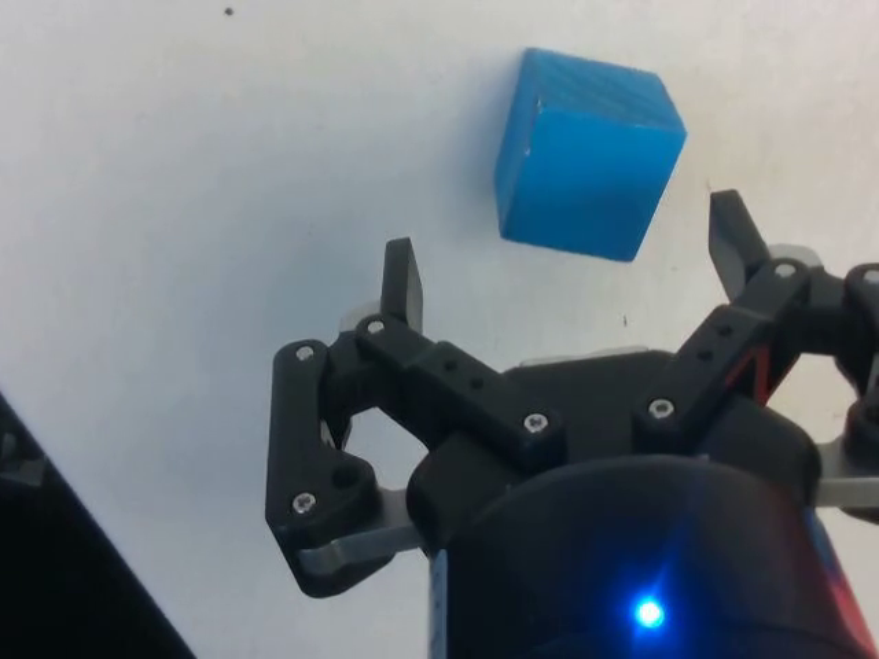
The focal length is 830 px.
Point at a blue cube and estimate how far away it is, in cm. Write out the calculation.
Location: (589, 154)
Opposite edges: (567, 250), (611, 64)
Size in pixels = sqrt((611 - 567)^2 + (250 - 64)^2) = 191 px
True size ≈ 6.7 cm
Depth = focal length * true size / size in pixels = 830 * 6.7 / 191 = 29.1 cm
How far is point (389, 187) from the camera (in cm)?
33.1
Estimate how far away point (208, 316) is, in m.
0.372
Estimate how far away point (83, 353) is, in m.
0.385
